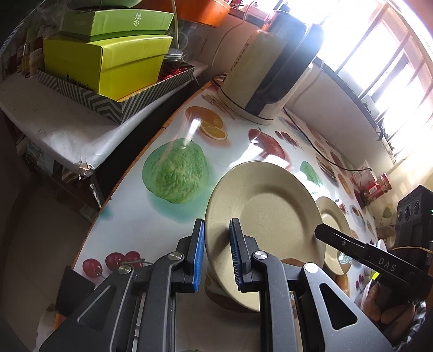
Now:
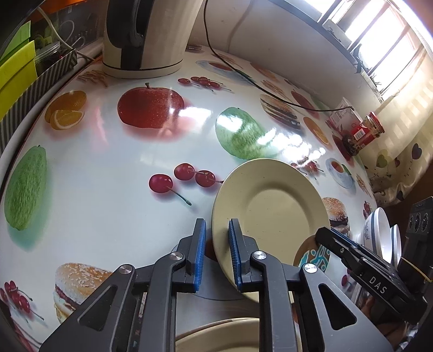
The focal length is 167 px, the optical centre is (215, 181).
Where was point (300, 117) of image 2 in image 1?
[336, 173]
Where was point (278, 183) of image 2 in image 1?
[330, 211]
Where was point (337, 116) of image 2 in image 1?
[358, 175]
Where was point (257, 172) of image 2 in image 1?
[323, 202]
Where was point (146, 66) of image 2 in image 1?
[262, 115]
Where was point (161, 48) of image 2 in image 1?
[274, 107]
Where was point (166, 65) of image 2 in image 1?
[271, 118]
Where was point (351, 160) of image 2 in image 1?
[364, 209]
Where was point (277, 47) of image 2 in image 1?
[326, 114]
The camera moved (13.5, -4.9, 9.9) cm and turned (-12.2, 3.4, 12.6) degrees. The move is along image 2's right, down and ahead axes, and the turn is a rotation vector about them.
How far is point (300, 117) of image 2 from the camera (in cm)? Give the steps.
Same point in image 1: (336, 173)
Lens distortion: too large to triangulate
Depth ~ 30.3 cm
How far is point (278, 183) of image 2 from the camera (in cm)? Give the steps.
Same point in image 1: (330, 211)
Lens distortion: too large to triangulate
Depth ~ 16.9 cm
